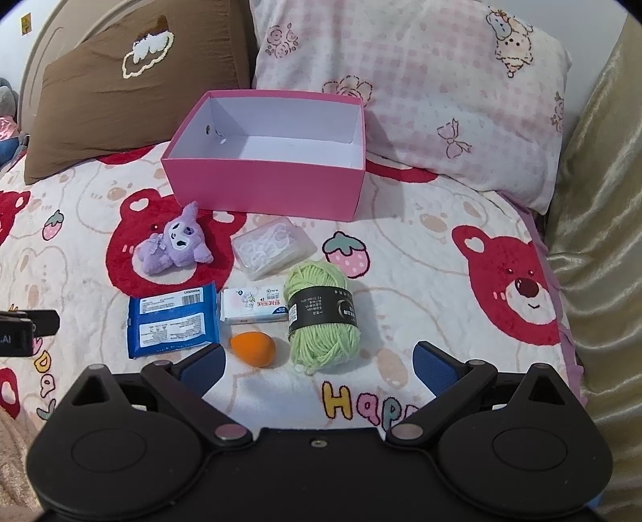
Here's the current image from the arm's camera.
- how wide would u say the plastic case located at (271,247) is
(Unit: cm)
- Just about 6.0 centimeters.
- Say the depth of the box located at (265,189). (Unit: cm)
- 35.7 centimeters.
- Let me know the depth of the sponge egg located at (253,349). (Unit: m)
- The depth is 0.283 meters.
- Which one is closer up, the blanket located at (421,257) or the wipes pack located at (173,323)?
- The wipes pack sits closer.
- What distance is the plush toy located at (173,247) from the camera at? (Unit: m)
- Approximately 0.332 meters.
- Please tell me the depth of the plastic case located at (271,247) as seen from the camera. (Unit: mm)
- Close to 353 millimeters.
